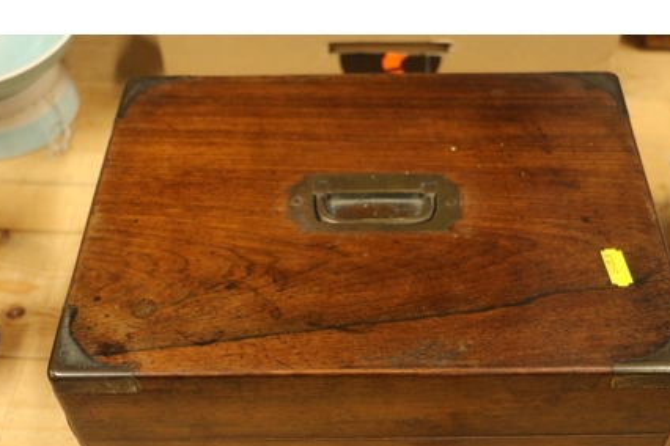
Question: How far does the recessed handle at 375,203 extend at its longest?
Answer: ~9.1 centimetres

